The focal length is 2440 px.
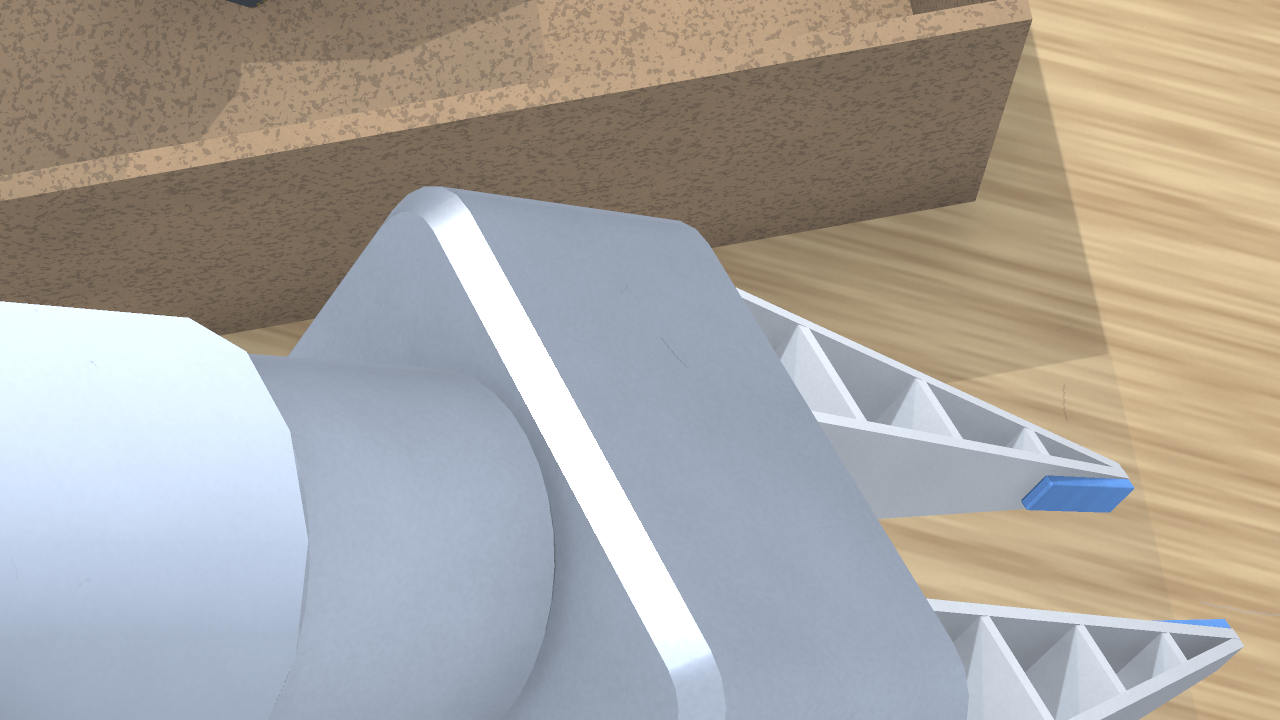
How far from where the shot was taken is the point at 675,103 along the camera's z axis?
21.34 inches

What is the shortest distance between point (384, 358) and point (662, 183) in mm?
257

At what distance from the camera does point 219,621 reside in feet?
0.887

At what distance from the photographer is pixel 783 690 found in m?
0.303

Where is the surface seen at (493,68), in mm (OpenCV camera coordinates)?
(-40, -79, 658)

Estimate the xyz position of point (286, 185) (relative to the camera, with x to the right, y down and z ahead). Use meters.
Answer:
(-0.080, -0.039, 0.548)

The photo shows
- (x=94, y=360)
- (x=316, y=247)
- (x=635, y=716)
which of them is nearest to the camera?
(x=94, y=360)

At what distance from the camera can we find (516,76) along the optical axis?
2.156ft

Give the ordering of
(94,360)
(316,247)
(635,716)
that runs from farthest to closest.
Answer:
(316,247)
(635,716)
(94,360)

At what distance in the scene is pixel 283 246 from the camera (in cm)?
58.6

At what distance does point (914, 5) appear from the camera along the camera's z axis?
65.3 centimetres

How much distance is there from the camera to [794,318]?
0.406 metres

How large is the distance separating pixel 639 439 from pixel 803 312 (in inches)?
12.72

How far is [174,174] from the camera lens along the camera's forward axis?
53.0cm

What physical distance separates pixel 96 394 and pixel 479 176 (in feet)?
0.989

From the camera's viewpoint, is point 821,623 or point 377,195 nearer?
point 821,623

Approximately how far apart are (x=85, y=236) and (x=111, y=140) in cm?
10.5

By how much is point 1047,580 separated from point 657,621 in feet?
1.100

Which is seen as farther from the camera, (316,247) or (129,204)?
(316,247)

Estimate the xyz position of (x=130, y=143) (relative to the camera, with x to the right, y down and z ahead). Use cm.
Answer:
(-13.7, -5.8, 65.5)

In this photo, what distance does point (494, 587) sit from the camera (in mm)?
302

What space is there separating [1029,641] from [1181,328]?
261mm

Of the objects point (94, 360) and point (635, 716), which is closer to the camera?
point (94, 360)
